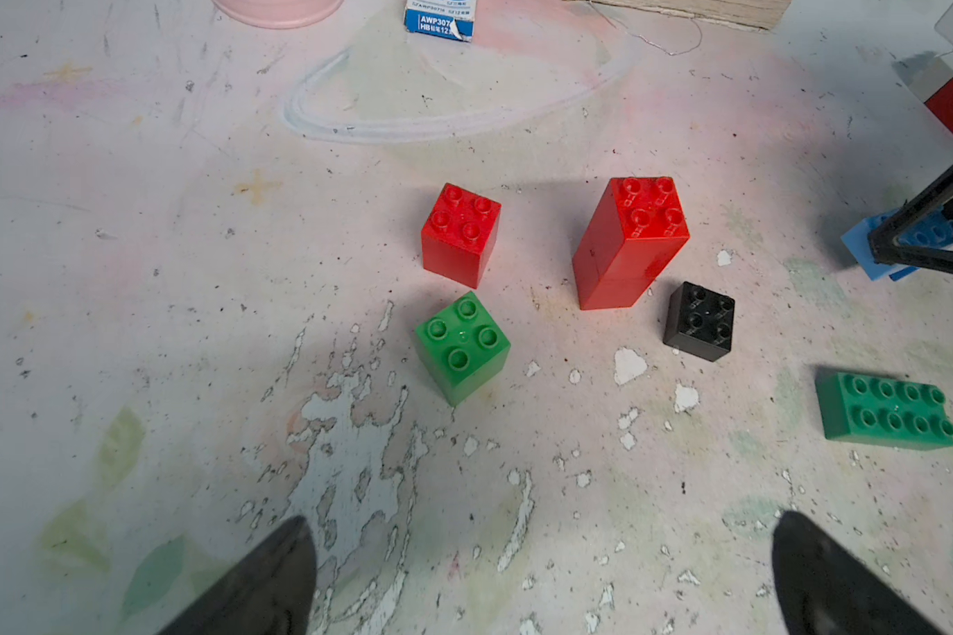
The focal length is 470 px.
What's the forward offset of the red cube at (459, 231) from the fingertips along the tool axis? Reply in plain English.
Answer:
The red cube at (459, 231): 154 millimeters.
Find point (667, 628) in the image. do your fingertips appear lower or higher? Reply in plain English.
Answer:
The fingertips are higher in the image.
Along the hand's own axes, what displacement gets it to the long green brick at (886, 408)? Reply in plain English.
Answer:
Move the gripper 190 millimeters to the right, 100 millimeters down and 133 millimeters forward.
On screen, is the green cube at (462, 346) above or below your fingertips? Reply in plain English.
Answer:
In the photo, the green cube at (462, 346) is above the fingertips.
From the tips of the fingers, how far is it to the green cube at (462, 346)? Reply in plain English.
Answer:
Something like 122 millimeters.
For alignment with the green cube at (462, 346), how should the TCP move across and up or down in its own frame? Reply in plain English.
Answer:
To center the green cube at (462, 346) on the tool axis, the gripper moves 36 millimeters to the left and 42 millimeters down.
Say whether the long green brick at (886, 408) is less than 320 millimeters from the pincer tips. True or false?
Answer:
True.
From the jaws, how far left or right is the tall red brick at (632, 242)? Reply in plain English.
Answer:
My estimate is 40 millimeters to the right.
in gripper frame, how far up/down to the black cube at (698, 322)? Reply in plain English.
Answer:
The gripper's vertical error to the black cube at (698, 322), expressed in its own frame, is 59 millimeters down.
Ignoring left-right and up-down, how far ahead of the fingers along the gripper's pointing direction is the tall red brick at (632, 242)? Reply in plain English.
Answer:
Approximately 129 millimeters.
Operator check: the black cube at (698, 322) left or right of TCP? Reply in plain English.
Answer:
Right, no doubt.
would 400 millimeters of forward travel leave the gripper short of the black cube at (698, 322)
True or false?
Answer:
False.
